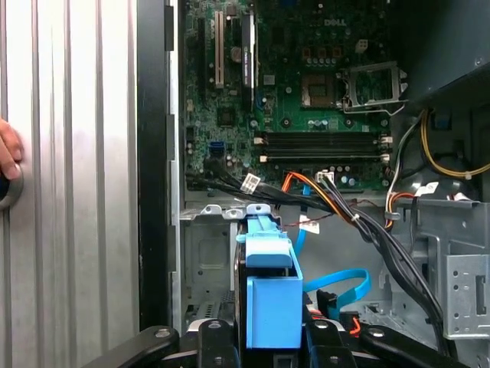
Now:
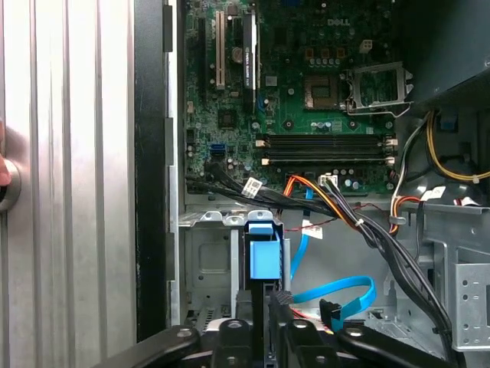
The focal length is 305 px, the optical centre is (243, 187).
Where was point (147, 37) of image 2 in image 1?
[149, 37]
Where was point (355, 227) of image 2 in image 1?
[351, 222]
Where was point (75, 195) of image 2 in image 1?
[76, 191]
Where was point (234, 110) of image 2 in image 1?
[233, 108]
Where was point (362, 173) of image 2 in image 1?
[358, 170]
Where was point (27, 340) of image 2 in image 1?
[29, 334]
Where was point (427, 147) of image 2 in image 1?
[421, 145]
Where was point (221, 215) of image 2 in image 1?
[221, 209]
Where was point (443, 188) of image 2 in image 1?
[436, 183]
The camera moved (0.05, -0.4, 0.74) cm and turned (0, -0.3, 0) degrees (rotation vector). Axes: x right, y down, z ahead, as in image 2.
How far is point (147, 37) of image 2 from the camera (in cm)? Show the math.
Same point in image 1: (149, 37)
Lens distortion: small
With the camera's turn undone = (149, 37) rotated by (0, 0.3, 0) degrees = (151, 37)
Parallax in x = 151 − 147 = 4 px, too small to triangulate
Depth ≈ 19.6 cm
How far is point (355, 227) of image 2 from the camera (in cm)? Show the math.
Same point in image 1: (351, 222)
Lens distortion: small
With the camera's turn undone = (351, 222) rotated by (0, 0.3, 0) degrees = (353, 222)
Parallax in y = 222 − 227 = -5 px, too small to triangulate
Depth ≈ 29.9 cm
